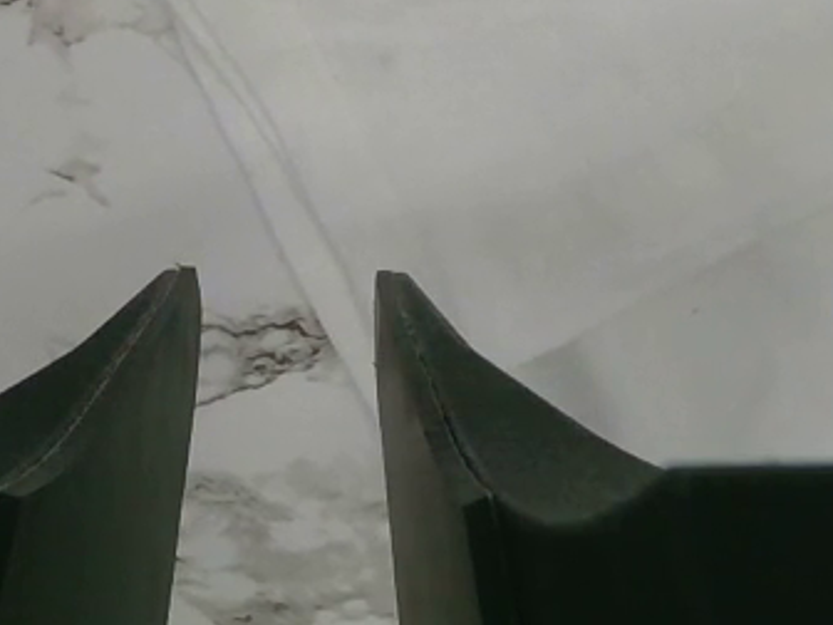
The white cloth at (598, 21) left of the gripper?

nope

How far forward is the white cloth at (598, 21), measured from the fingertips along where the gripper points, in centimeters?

7.5

